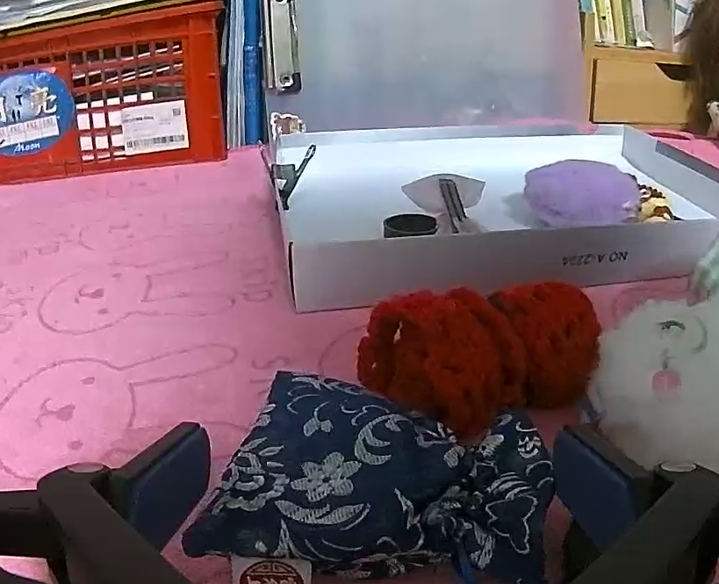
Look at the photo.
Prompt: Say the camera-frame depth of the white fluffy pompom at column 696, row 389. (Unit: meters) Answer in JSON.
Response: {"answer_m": 0.179}

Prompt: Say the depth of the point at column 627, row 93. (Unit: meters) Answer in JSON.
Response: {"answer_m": 0.647}

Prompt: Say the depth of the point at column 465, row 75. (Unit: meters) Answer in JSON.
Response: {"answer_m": 0.601}

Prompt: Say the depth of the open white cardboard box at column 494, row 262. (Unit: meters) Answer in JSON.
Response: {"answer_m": 0.308}

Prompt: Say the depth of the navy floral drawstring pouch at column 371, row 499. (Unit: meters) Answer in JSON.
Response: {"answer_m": 0.155}

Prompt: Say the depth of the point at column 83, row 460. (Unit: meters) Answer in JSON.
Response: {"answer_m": 0.214}

